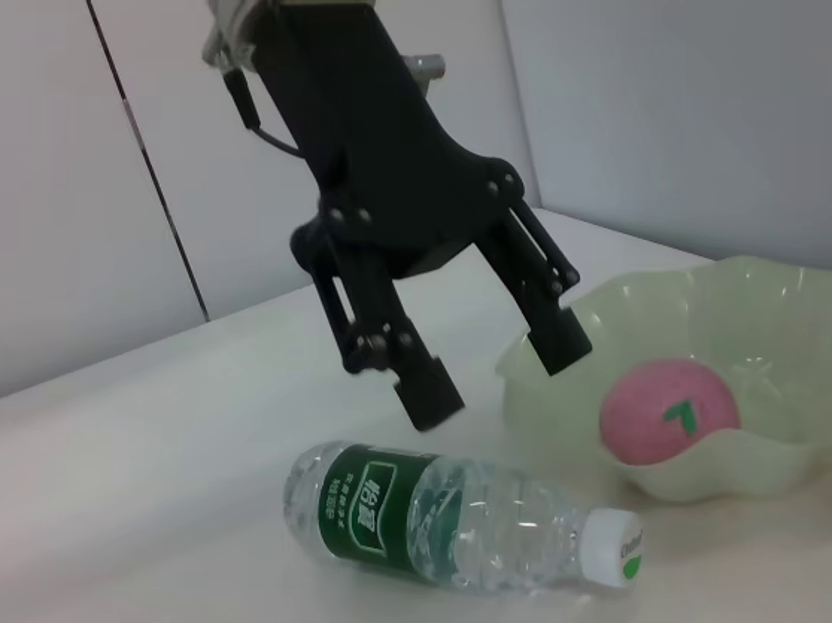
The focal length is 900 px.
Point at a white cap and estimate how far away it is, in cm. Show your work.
Location: (613, 544)
Opposite edges: (603, 585), (618, 510)
Size in the image = √((618 − 603)² + (585 − 510)²) = 76 px
Actual size ≈ 3.2 cm
Distance = focal length × actual size / size in the image = 900 × 3.2 / 76 = 37.9 cm
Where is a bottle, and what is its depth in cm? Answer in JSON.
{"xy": [470, 525], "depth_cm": 40.2}
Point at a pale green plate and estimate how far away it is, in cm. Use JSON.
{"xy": [785, 331], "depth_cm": 53.0}
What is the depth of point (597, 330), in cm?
55.4
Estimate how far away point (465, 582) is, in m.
0.413
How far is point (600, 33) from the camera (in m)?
0.761
